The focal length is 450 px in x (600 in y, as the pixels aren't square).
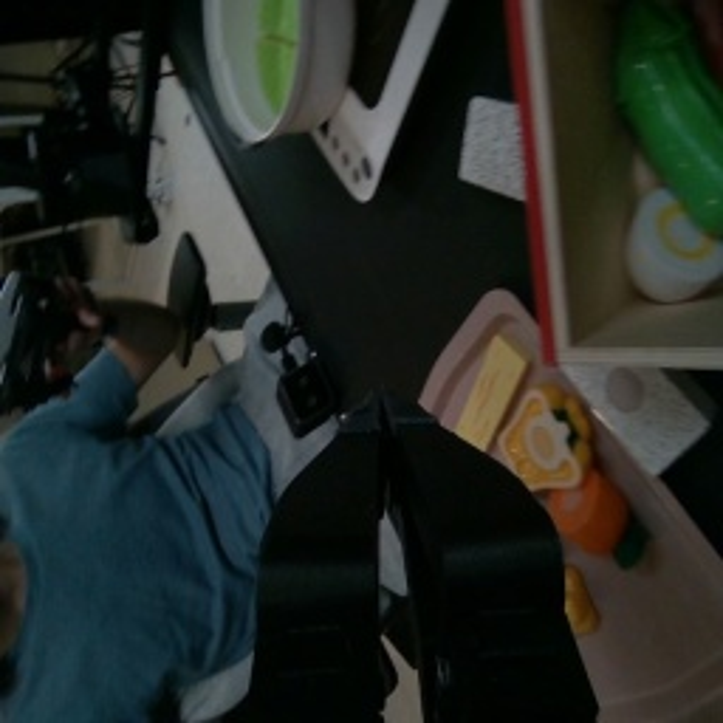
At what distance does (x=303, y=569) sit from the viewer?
0.233ft

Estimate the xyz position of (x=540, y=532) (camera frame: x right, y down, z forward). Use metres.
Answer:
(0.030, 0.021, 0.073)

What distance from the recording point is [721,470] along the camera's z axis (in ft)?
0.749

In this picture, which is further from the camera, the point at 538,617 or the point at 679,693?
the point at 679,693

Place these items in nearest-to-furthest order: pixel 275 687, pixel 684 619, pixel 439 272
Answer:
pixel 275 687 → pixel 684 619 → pixel 439 272

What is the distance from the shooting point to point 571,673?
6.5cm

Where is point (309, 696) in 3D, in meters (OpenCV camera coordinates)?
(-0.008, 0.037, 0.064)

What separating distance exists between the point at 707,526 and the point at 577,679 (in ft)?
0.764

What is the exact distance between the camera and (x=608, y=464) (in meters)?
0.266

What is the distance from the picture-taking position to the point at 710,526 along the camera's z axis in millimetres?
235

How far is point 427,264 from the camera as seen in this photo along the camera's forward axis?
368mm

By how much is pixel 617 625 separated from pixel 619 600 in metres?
0.014

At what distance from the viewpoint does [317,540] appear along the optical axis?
74 mm

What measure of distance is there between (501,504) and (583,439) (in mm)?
215

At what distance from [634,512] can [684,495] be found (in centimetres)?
2.8

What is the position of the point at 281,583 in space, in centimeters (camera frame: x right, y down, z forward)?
(-1.3, 2.6, 7.1)

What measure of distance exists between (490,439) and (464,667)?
0.853 ft

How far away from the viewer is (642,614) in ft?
0.879

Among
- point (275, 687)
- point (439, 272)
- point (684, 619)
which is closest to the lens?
point (275, 687)

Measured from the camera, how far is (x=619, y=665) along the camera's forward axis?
0.283 meters

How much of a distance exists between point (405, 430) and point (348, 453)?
0.018 metres

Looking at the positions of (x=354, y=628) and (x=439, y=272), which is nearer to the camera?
(x=354, y=628)
